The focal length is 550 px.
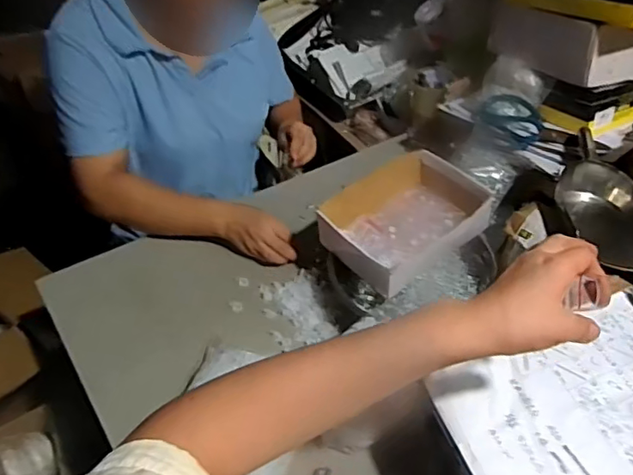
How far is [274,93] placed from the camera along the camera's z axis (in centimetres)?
123.5

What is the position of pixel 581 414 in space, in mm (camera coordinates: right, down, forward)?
(268, 178, 510)

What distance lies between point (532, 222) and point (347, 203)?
0.281m

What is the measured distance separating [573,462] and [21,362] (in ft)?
3.205

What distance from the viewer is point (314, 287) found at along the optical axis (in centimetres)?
85.3

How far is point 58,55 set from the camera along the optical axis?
997 mm

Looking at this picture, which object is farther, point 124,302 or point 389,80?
point 389,80

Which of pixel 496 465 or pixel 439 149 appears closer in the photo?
pixel 496 465

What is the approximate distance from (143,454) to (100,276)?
0.552m

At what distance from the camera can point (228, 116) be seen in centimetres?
112.8

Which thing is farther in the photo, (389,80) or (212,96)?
(389,80)

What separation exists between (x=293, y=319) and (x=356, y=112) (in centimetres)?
65.9

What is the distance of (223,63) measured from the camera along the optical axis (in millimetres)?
1090

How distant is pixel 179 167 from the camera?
1113mm

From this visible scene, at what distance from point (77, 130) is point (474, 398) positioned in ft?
2.545

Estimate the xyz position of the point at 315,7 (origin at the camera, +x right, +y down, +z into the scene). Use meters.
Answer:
(0.010, -0.595, 1.554)

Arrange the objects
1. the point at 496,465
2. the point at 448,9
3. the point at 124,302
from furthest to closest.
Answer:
1. the point at 448,9
2. the point at 124,302
3. the point at 496,465

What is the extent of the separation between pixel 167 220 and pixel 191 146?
0.868 ft

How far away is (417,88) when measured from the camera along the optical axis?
1127 millimetres

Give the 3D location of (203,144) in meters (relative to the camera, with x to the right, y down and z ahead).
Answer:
(-0.205, -0.169, 1.122)

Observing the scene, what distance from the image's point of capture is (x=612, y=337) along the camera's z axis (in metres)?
0.571

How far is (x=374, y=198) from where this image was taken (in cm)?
89.0

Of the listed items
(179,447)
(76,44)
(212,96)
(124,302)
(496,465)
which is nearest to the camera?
(179,447)
